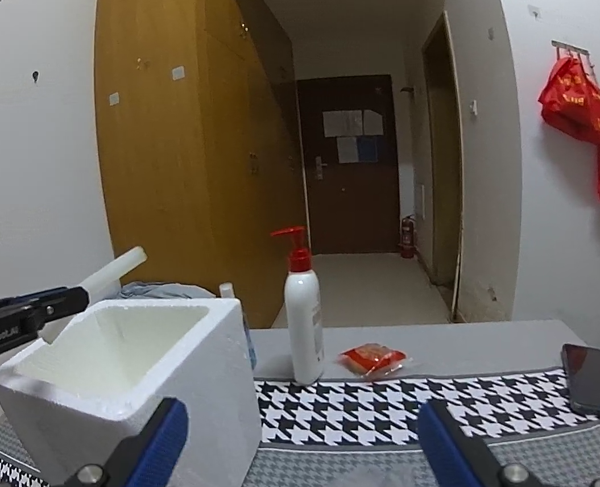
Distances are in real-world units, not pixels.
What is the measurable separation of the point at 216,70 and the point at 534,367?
171.9 cm

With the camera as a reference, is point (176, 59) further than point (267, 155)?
No

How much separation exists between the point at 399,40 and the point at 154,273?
3619mm

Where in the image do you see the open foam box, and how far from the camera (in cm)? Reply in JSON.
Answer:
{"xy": [210, 377], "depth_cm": 23.7}

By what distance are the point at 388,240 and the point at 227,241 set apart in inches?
104.96

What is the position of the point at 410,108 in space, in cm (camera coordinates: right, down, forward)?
(117.2, -151.0, 348.0)

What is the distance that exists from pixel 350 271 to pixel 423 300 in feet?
3.25

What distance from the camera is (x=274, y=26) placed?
9.277 feet

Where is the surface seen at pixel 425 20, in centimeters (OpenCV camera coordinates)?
(97.0, -185.4, 226.5)

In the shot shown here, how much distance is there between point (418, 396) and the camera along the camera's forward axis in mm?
376

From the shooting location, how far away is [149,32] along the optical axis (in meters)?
1.34

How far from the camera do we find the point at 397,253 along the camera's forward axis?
12.904 feet

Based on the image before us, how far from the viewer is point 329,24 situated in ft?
10.54

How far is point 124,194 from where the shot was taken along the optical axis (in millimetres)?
1542

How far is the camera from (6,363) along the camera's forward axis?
0.20 m

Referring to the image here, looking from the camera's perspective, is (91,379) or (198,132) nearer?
(91,379)

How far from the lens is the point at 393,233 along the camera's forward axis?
392.5 centimetres

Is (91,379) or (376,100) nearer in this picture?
(91,379)
